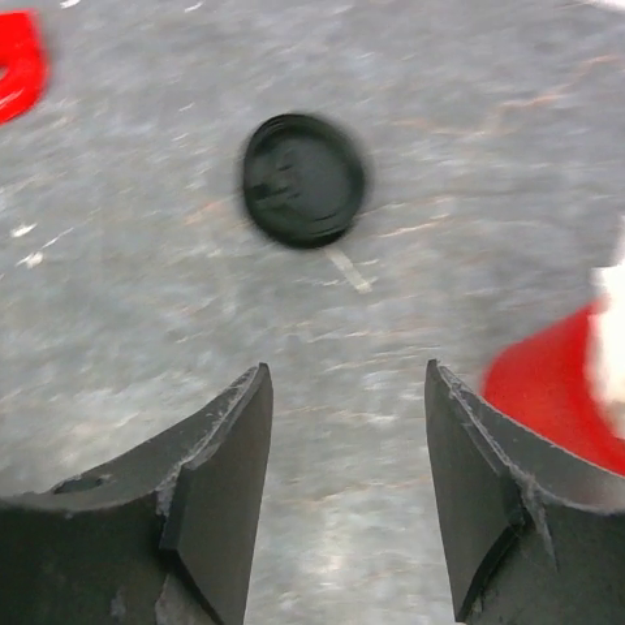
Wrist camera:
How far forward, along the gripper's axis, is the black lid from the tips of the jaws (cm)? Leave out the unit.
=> 24.9
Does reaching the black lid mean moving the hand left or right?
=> left
